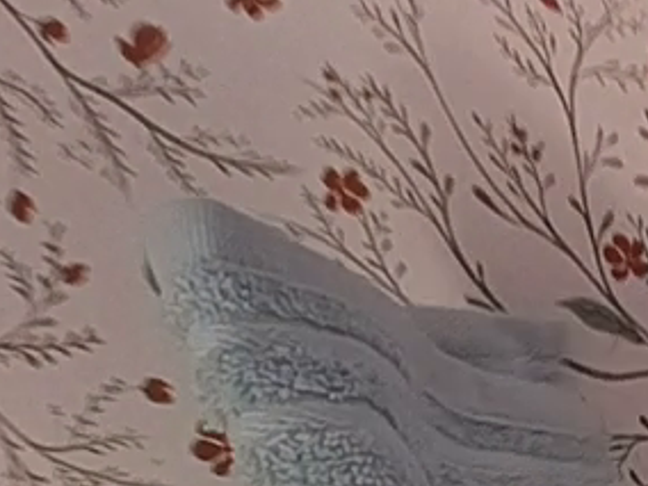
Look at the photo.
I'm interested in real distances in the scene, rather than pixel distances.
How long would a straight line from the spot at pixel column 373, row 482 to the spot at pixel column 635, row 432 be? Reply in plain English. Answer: Around 5.0 inches, point to point.
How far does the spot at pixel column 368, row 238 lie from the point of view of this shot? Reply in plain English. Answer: I'd say 8.9 inches.
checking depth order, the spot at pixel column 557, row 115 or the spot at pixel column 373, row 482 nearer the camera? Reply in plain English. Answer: The spot at pixel column 373, row 482, it seems.
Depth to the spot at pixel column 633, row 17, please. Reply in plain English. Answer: The depth is 10.0 inches.
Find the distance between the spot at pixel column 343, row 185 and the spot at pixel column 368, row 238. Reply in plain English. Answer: Looks like 0.7 inches.
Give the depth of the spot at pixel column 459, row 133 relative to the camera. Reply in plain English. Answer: 9.3 inches.
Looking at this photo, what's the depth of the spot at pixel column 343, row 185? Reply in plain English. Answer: Roughly 9.1 inches from the viewpoint.
